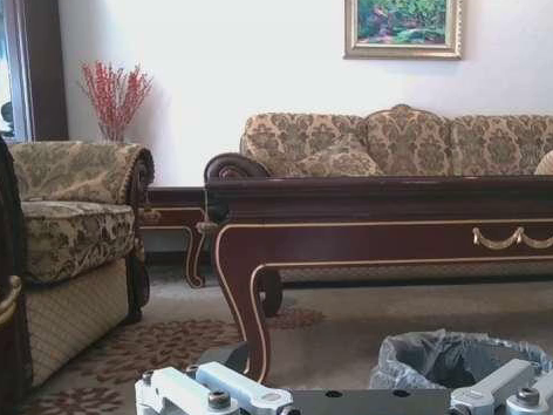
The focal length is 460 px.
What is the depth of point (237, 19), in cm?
297.0
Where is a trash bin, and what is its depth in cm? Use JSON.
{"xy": [442, 366], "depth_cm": 69.9}
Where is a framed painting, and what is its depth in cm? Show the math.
Location: (403, 0)
Endpoints: (346, 8), (461, 8)
Apparent span = 461 - 346 = 115 px
Actual span ~ 76.7 cm
Depth = focal length * actual span / apparent span = 460 * 76.7 / 115 = 306.8 cm
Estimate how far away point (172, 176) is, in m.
3.054
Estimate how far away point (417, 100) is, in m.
3.125
